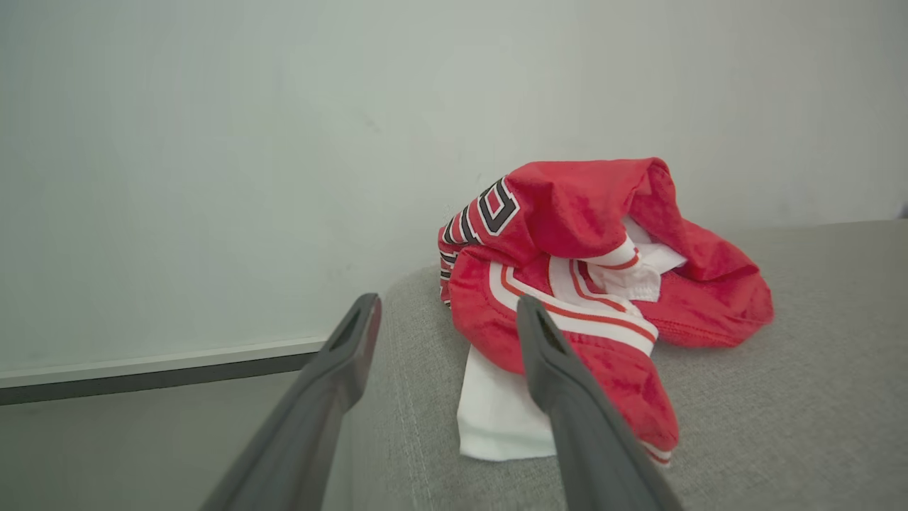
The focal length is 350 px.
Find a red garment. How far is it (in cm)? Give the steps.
Position in the image: (540, 222)
Edges: (484, 191), (691, 347)
Span in pixels = sqrt((691 - 484)**2 + (347 - 191)**2) = 259 px
True span ~ 14.7 cm
Depth = focal length * true span / span in pixels = 350 * 14.7 / 259 = 19.9 cm
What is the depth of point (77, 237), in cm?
43.8
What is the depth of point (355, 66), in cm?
42.1
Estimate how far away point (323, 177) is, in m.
0.48
